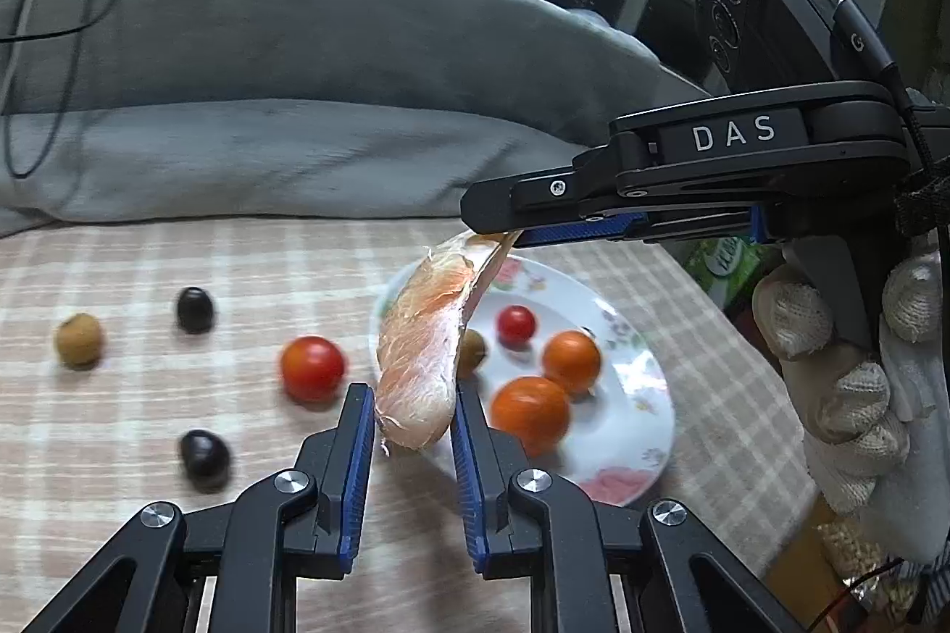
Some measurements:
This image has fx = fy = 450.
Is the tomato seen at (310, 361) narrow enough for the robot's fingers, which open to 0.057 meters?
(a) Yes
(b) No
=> a
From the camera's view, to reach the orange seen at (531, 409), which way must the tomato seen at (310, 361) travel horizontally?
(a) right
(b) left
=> a
